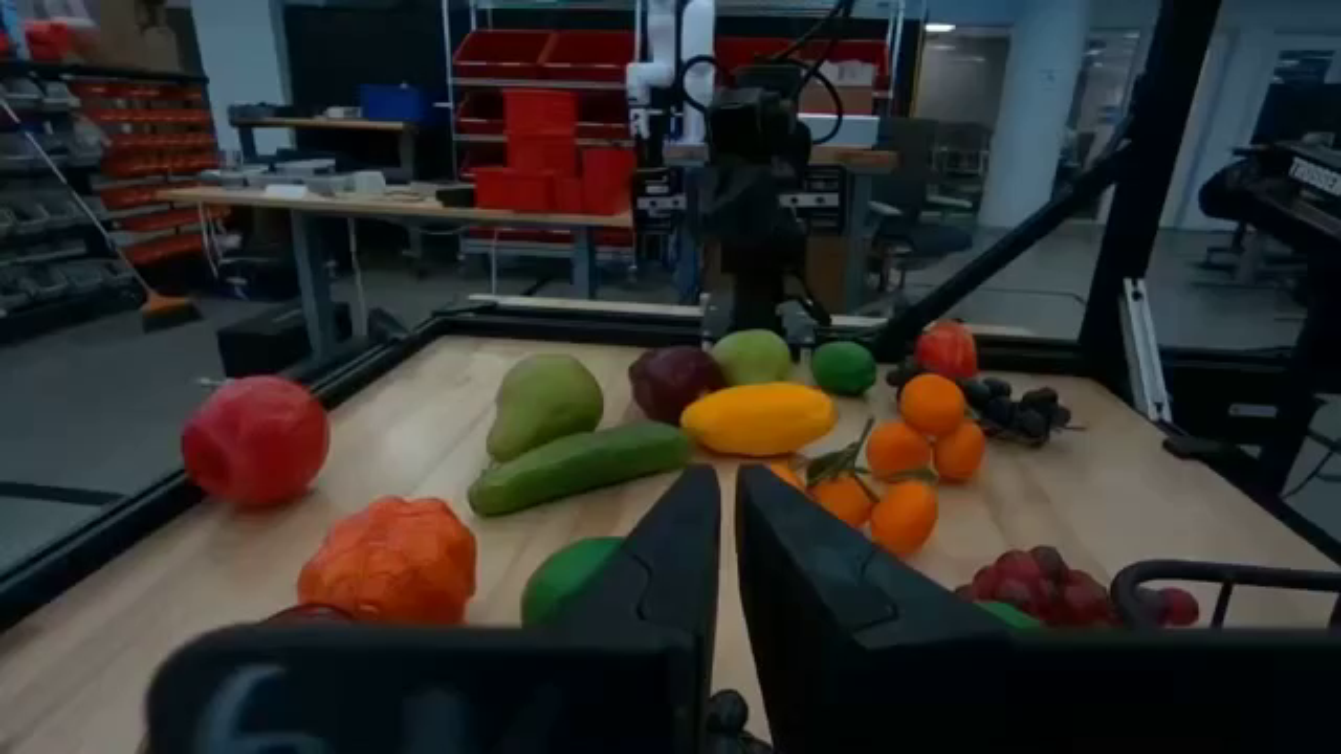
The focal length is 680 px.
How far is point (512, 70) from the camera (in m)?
4.644
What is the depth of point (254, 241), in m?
4.046
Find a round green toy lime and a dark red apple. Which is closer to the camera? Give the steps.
Round green toy lime: pixel (560, 577), depth ~ 29.7 cm
Dark red apple: pixel (673, 373), depth ~ 56.4 cm
Depths: 29.7 < 56.4
Answer: round green toy lime
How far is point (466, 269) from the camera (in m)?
4.424
